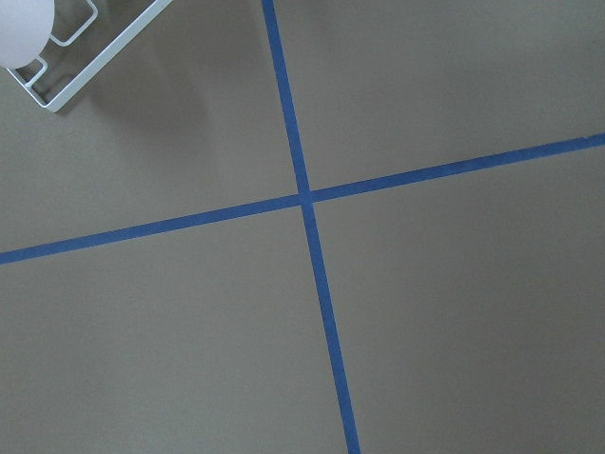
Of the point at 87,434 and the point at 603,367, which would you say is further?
the point at 87,434

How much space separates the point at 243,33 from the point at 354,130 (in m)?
0.128

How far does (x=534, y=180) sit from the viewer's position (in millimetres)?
359

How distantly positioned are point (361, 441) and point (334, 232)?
17.3 centimetres

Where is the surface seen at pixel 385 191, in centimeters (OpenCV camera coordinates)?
(6.9, -2.9, 36.8)

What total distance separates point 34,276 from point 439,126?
0.373 metres

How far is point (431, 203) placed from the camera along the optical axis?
365 mm

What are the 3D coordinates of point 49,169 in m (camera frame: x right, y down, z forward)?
(-0.224, -0.051, 0.393)

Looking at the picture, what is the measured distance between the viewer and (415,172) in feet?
1.202

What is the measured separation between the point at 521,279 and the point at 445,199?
88 mm

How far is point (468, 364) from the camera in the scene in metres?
0.358

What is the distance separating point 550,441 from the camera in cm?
35.1

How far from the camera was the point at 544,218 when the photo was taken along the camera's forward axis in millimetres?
357

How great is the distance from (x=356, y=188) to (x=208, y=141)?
13.3cm

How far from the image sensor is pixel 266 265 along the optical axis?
37.4 cm

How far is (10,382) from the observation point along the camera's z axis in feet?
1.279

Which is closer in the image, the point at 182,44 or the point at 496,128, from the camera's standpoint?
the point at 496,128

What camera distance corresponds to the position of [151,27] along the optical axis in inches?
15.35

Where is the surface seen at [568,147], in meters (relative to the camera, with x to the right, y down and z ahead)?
(0.215, -0.065, 0.357)
